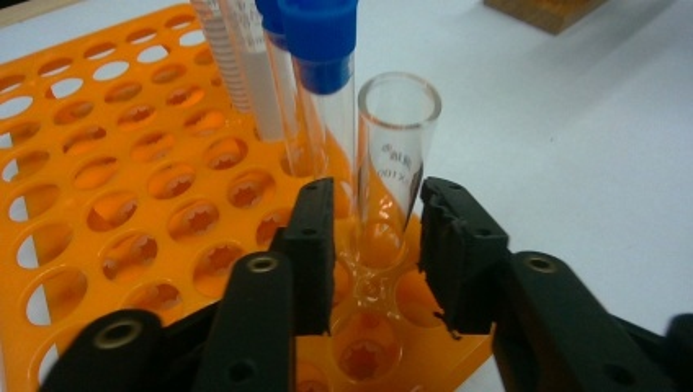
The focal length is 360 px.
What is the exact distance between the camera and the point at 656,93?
8.73 inches

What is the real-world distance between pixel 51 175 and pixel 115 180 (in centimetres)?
2.7

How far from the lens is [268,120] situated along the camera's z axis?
0.134 m

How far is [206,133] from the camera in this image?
15.0 centimetres

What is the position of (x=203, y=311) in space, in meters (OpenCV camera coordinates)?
(-0.028, 0.022, 0.069)

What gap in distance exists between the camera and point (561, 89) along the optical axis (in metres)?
0.228

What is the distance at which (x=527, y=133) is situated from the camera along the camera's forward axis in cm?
20.7

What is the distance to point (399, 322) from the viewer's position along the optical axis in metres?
0.103

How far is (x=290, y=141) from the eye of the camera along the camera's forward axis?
12.4cm

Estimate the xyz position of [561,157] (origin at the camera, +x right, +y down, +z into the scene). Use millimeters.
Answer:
(119, -22, 195)

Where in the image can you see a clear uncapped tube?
(394, 154)

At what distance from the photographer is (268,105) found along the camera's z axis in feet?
0.423

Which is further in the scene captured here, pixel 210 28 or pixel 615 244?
pixel 615 244

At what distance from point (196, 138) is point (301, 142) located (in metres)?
0.053

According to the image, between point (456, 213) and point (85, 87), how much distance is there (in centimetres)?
18.6

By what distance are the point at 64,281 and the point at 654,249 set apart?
0.237 metres

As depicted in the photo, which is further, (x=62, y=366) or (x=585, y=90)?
(x=585, y=90)

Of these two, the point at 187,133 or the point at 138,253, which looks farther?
the point at 187,133
